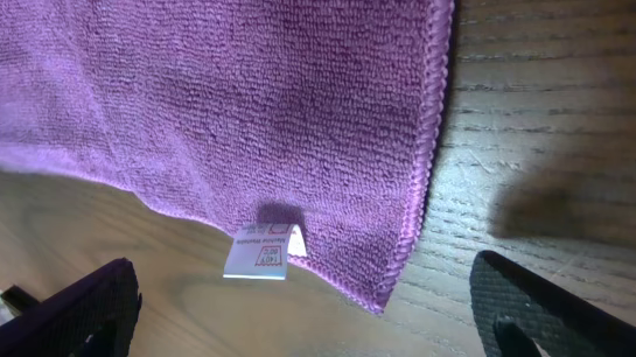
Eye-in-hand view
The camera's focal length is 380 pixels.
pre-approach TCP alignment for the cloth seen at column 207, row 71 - Left 3 cm and up 4 cm
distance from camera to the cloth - 13 cm
